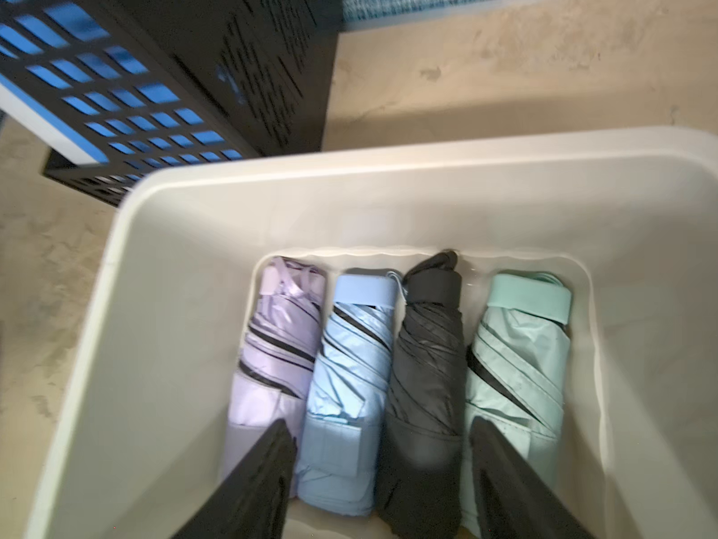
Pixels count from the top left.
How far does point (398, 409) lie from the point of view of this shot in metres? Round it. Leave out the unit. 0.20
Estimate the camera's range to point (596, 299). I need it in metres. Round it. Leave out the unit. 0.18
Based on this photo, what's the distance between point (130, 53) and point (398, 409) in metres? Round it. Leave out the unit. 0.25
